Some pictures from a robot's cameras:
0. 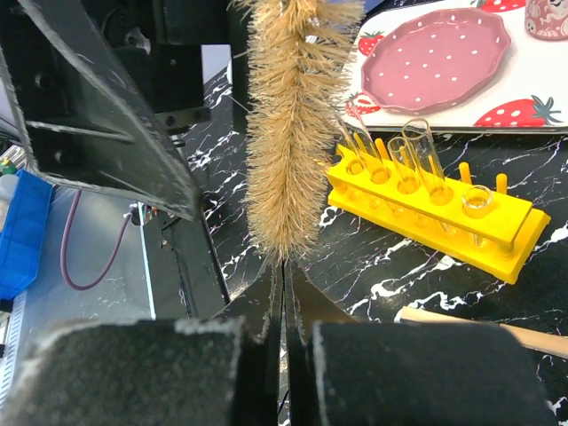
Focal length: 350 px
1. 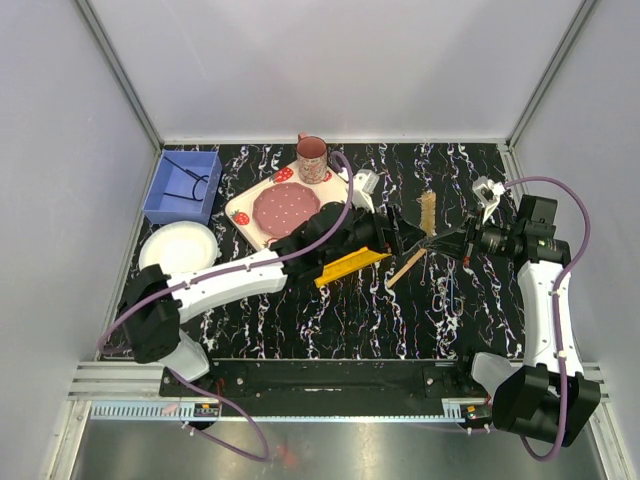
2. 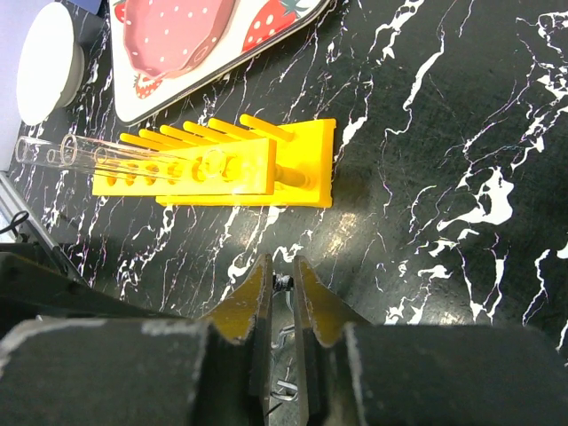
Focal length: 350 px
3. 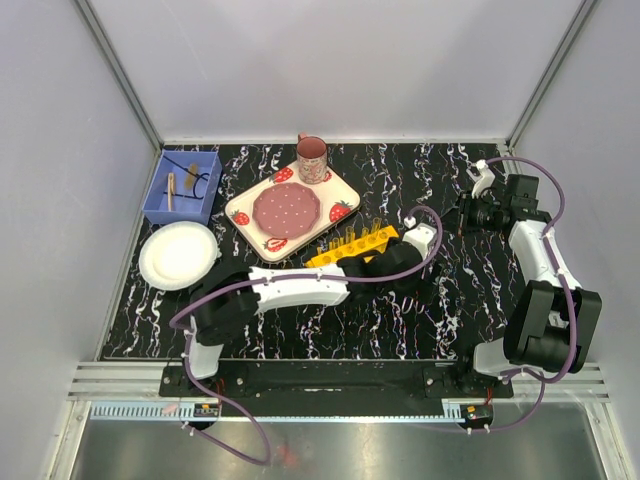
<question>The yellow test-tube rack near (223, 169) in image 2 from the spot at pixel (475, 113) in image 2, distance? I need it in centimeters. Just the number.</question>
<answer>18.8</answer>
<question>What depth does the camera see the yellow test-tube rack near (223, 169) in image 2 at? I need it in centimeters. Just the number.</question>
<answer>25.7</answer>
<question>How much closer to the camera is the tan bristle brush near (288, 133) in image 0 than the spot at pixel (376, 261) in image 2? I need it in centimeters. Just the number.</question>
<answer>19.3</answer>
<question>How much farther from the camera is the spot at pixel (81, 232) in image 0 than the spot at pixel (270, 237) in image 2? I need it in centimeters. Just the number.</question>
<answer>42.8</answer>
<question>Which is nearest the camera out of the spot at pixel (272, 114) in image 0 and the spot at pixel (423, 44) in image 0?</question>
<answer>spot at pixel (272, 114) in image 0</answer>
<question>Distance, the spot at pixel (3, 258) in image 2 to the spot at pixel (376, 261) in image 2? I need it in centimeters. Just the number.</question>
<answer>24.1</answer>
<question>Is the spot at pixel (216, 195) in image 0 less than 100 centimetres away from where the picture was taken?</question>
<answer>yep</answer>
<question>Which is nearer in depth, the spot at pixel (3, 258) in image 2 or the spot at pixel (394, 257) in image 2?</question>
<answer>spot at pixel (3, 258) in image 2</answer>
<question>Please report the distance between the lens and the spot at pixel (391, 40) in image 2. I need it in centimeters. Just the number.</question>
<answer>28.8</answer>
